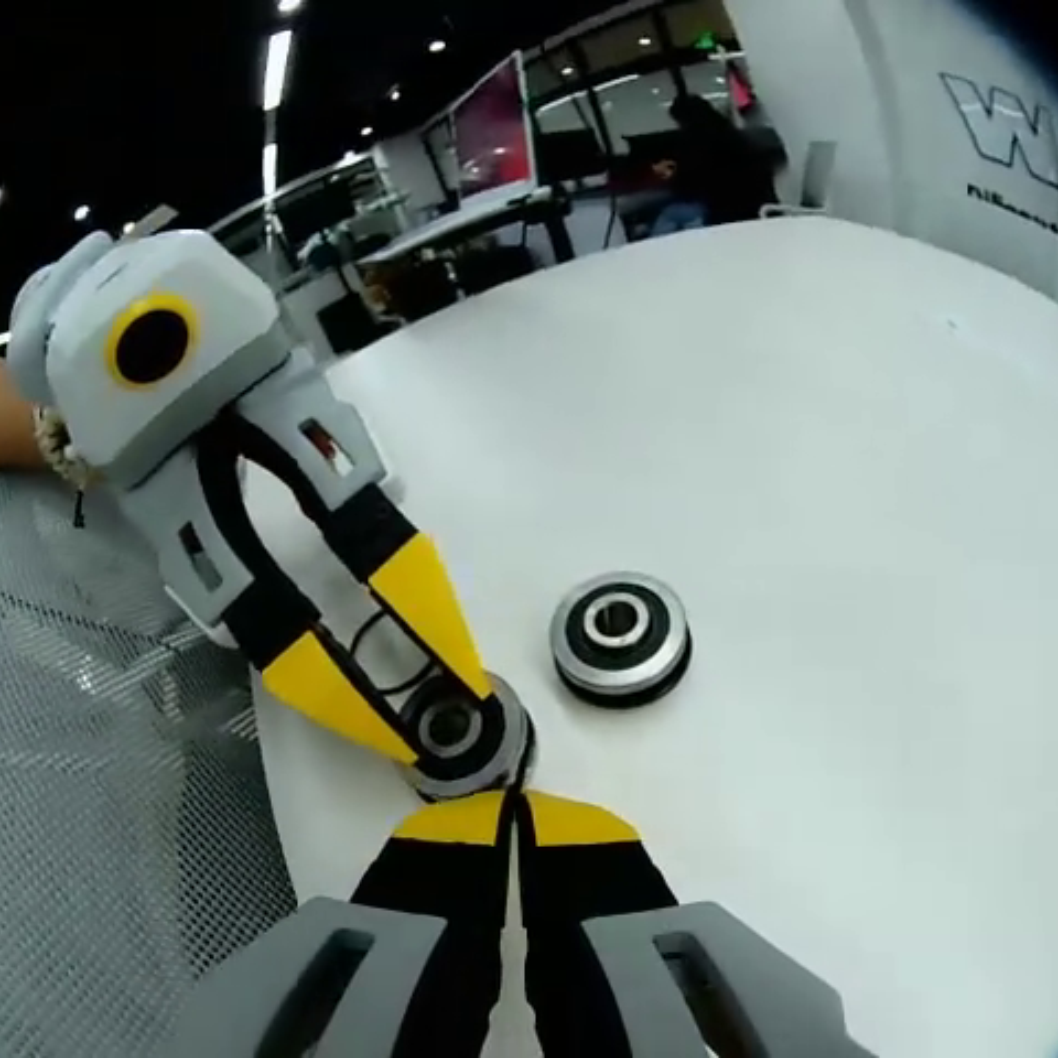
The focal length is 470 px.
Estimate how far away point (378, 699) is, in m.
0.123
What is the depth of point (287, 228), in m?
2.405
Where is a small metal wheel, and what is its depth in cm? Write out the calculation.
Location: (620, 633)
Edge pixels: (553, 657), (686, 624)
Apparent span = √((686 - 553)² + (657 - 624)²) = 137 px
Real span ≈ 4.0 cm
Distance = focal length · real span / apparent span = 470 · 4.0 / 137 = 13.7 cm
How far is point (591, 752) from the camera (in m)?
0.130
